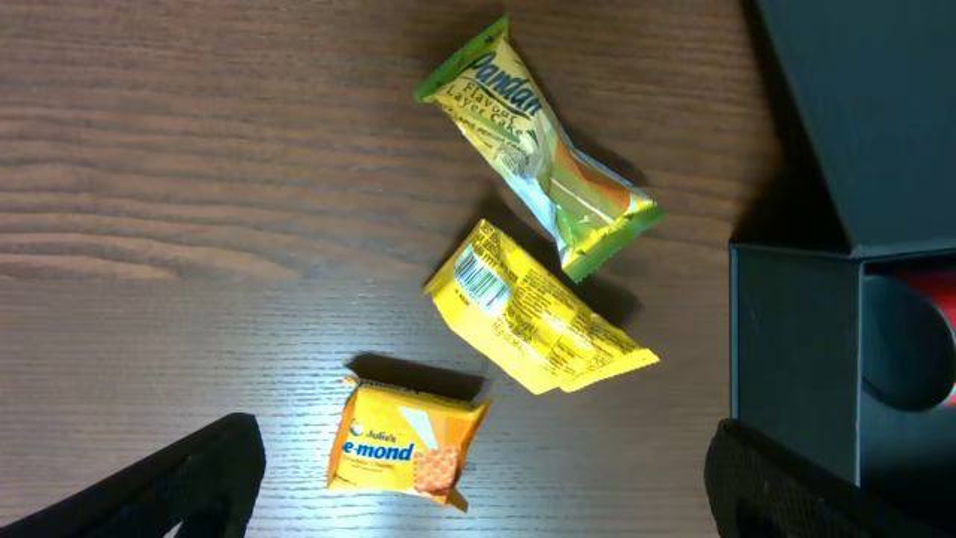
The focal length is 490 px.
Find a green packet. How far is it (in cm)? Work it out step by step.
Position in the image: (589, 206)
Edge pixels: (457, 53), (617, 250)
Size in the image = sqrt((617 - 457)^2 + (250 - 53)^2) = 254 px
Real size ≈ 11.6 cm
Distance from the camera = focal length * real size / size in the image = 490 * 11.6 / 254 = 22.4 cm
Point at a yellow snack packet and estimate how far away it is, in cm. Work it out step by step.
Position in the image: (510, 308)
Edge pixels: (450, 259), (599, 379)
Size in the image = sqrt((599 - 450)^2 + (379 - 259)^2) = 191 px
Real size ≈ 9.4 cm
Distance from the camera = focal length * real size / size in the image = 490 * 9.4 / 191 = 24.1 cm
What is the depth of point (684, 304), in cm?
26.6
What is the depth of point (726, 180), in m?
0.258
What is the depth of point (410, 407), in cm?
23.4
